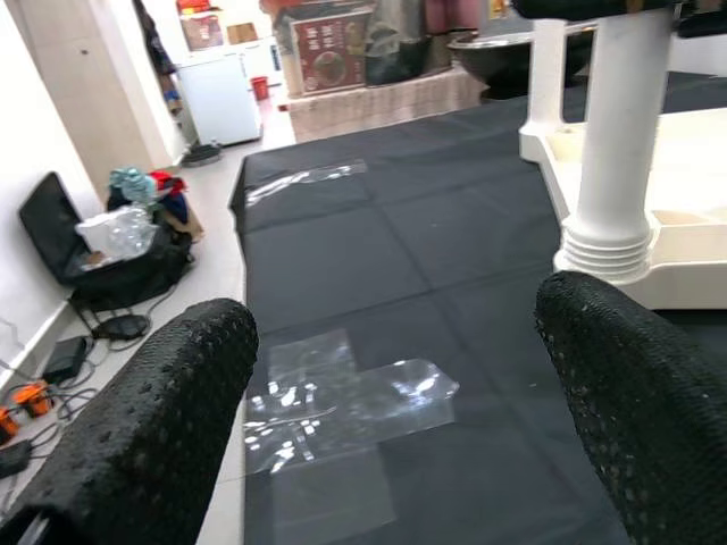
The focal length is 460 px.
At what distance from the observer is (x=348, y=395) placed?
0.27 m

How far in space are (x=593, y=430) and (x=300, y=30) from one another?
4.221 feet

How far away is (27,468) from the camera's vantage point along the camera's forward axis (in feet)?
3.67

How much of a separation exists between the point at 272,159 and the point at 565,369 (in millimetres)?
714

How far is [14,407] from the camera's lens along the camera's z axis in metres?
1.25

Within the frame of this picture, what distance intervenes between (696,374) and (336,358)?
0.25 metres

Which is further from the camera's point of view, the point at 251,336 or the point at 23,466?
the point at 23,466

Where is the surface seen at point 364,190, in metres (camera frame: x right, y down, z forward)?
(-0.006, -0.094, 0.558)

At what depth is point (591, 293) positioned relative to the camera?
85 millimetres

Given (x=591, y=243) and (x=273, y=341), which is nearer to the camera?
(x=591, y=243)

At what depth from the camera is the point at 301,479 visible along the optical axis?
228mm

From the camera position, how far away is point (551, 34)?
503mm

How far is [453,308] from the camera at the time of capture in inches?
13.05

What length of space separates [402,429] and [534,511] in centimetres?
7.4

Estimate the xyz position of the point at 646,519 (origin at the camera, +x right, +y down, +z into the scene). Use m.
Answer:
(0.041, 0.037, 0.068)

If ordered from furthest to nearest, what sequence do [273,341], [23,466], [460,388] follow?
[23,466], [273,341], [460,388]

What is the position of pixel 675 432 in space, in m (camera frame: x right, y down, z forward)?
(0.041, 0.022, 0.061)

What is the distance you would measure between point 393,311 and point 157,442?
28.2 cm

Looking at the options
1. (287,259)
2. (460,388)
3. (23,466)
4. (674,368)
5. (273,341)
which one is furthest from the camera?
(23,466)

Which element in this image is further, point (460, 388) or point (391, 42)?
point (391, 42)

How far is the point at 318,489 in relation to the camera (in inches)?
8.74

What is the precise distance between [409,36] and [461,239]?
39.33 inches

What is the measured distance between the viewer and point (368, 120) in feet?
4.19
